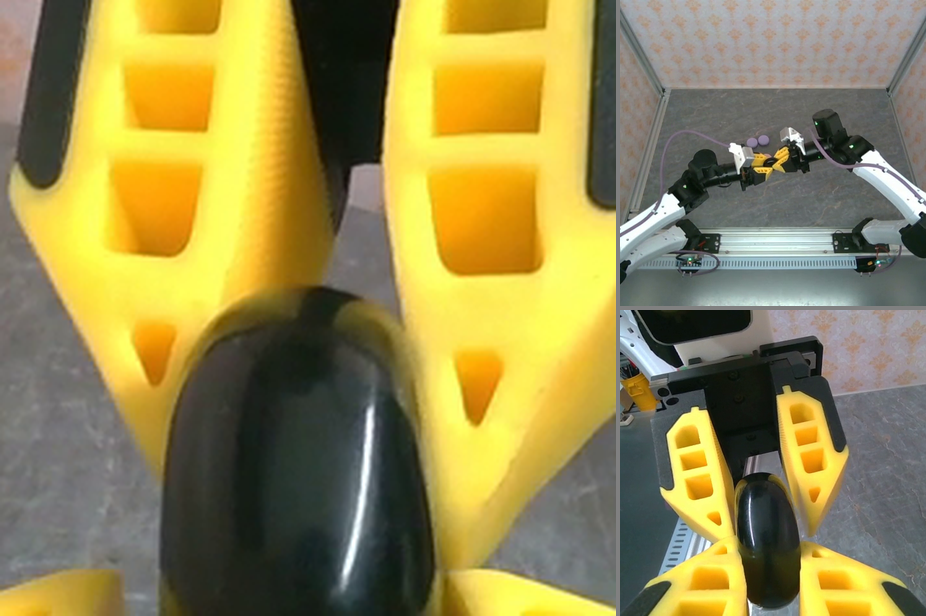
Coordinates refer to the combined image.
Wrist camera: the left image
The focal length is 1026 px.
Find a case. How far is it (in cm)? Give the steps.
Pixel: (308, 474)
Edge pixels: (163, 581), (438, 570)
Span in pixels = sqrt((438 - 163)^2 + (581 - 570)^2) = 275 px
Actual span ≈ 2.0 cm
Depth = focal length * actual span / span in pixels = 1026 * 2.0 / 275 = 7.5 cm
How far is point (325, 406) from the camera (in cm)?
7.3
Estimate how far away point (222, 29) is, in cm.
10.7
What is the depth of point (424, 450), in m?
0.086
